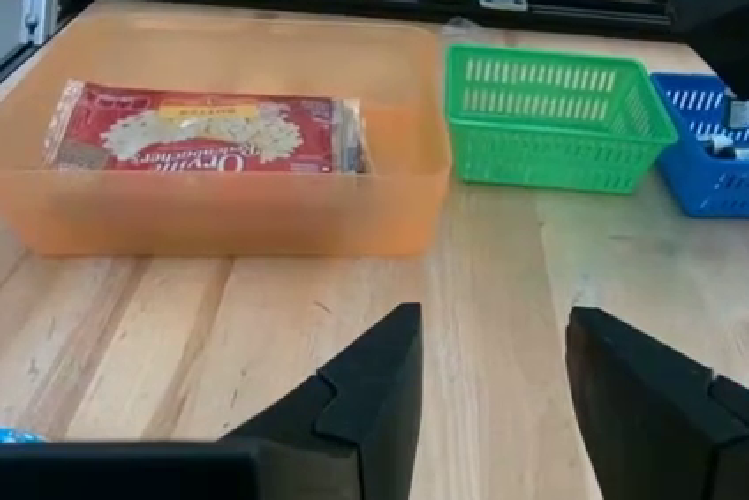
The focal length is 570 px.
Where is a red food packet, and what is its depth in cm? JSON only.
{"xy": [205, 129], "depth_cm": 35.5}
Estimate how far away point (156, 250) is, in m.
0.325
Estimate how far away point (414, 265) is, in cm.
34.1
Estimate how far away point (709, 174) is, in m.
0.365
